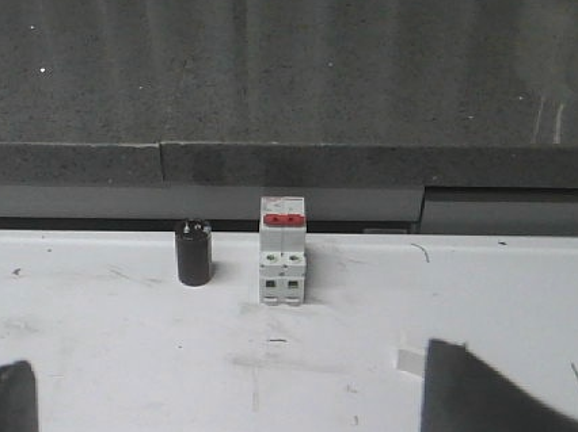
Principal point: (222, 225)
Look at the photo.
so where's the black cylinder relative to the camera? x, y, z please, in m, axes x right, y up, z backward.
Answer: [-0.024, -0.006, -0.528]
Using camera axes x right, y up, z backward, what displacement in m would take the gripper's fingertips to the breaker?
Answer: [0.043, 0.041, -0.394]
